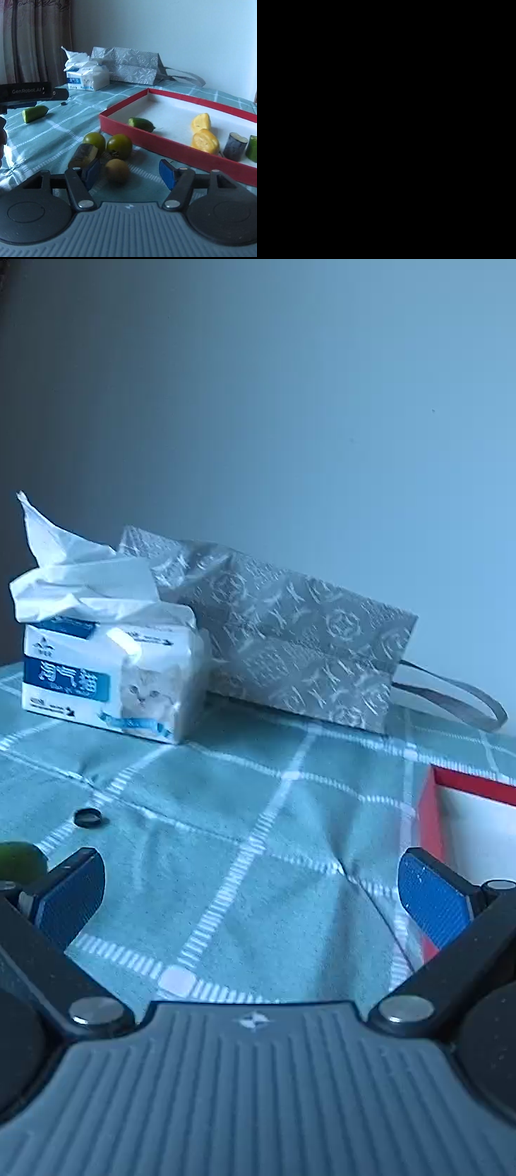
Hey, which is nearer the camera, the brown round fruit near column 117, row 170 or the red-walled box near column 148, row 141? In the comparison between the brown round fruit near column 117, row 170 and the red-walled box near column 148, row 141, the closer to the camera is the brown round fruit.
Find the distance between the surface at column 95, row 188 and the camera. The camera sees the surface at column 95, row 188 at a depth of 15.9 centimetres.
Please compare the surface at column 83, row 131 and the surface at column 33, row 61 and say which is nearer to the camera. The surface at column 83, row 131 and the surface at column 33, row 61 differ in depth, and the closer of them is the surface at column 83, row 131.
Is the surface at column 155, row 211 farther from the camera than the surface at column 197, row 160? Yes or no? No.
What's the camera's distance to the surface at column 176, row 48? The surface at column 176, row 48 has a depth from the camera of 63.3 centimetres.
